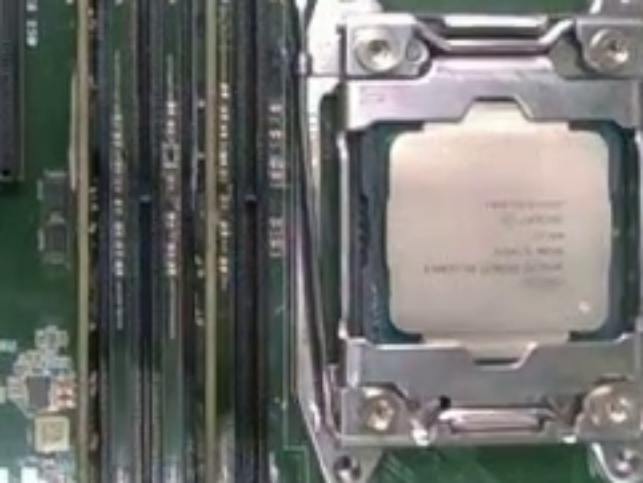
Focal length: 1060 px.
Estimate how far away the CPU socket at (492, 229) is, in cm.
20.5
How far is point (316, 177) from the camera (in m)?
0.205
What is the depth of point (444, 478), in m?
0.208
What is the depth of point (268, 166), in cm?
20.6
